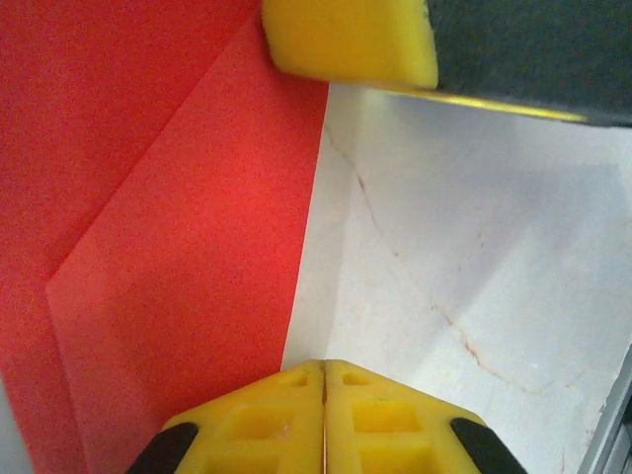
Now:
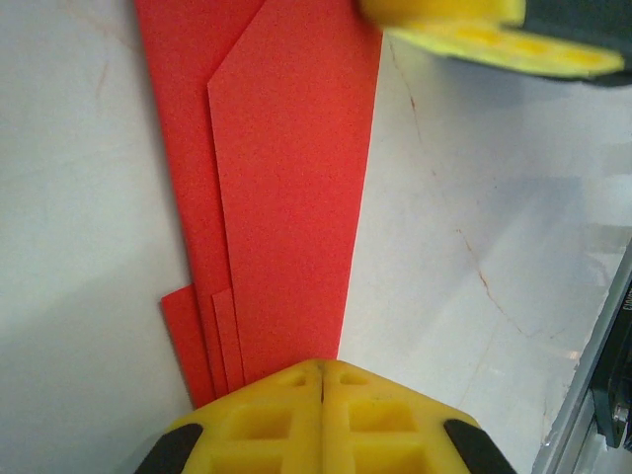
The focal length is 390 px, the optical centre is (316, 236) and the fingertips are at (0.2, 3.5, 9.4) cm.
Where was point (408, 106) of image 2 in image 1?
[355, 188]
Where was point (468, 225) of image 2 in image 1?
[447, 298]
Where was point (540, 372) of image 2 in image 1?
[555, 426]
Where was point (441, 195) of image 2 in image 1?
[408, 274]
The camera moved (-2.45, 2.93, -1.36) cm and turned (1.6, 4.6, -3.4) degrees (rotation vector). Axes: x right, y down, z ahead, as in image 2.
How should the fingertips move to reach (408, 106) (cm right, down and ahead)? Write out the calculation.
Match in image 1: (355, 188)
Lens distortion: small
Corrected for the turn = (355, 188) rotated by (-1.6, -4.6, 3.4) degrees = (326, 201)
Disparity in y = 201 − 106 = 95 px
Pixels from centre = 201 − 236 = -35 px
Depth = (focal length × move down − pixels from centre × move ahead) / disparity = (390 × 2.93 − (-35) × (-1.36)) / 95 = (1142.7 − 47.6) / 95 = 1095.1 / 95 = 11.5 cm
Right of the camera = (x − centre x) × depth / focal length = (408 − 316) × 11.5 / 390 = 2.7 cm
Down from the camera = (y − centre y) × depth / focal length = (106 − 236) × 11.5 / 390 = -3.8 cm
Offset = (right, down, depth) − fingertips = (2.7, -3.8, 11.5) − (0.2, 3.5, 9.4) = (2.5, -7.3, 2.1) cm
Between the fingers? no
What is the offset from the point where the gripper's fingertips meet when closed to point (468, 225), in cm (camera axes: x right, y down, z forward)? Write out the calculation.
Match in image 1: (447, 298)
Lens distortion: small
Corrected for the turn = (447, 298) rotated by (-1.6, -4.6, 3.4) degrees = (409, 314)
Disparity in y = 314 − 225 = 89 px
Pixels from centre = 314 − 236 = 78 px
Depth = (focal length × move down − pixels from centre × move ahead) / disparity = (390 × 2.93 − 78 × (-1.36)) / 89 = (1142.7 − (-106.08)) / 89 = 1248.78 / 89 = 14.0 cm
Right of the camera = (x − centre x) × depth / focal length = (468 − 316) × 14.0 / 390 = 5.5 cm
Down from the camera = (y − centre y) × depth / focal length = (225 − 236) × 14.0 / 390 = -0.4 cm
Offset = (right, down, depth) − fingertips = (5.5, -0.4, 14.0) − (0.2, 3.5, 9.4) = (5.3, -3.9, 4.6) cm
Between the fingers? no
